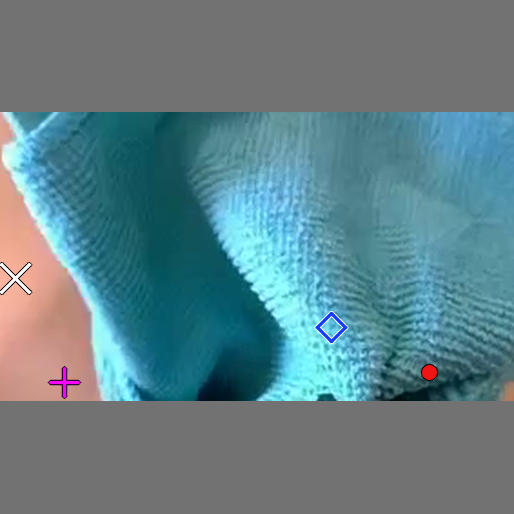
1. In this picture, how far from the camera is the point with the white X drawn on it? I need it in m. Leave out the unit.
0.251
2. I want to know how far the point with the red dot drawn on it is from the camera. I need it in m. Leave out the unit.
0.093
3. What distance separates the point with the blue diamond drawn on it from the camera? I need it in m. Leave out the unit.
0.097
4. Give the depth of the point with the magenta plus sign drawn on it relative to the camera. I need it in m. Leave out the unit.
0.249
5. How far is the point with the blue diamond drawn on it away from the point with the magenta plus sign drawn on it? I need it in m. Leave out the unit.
0.183
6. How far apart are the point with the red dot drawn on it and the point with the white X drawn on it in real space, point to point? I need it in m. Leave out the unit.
0.203
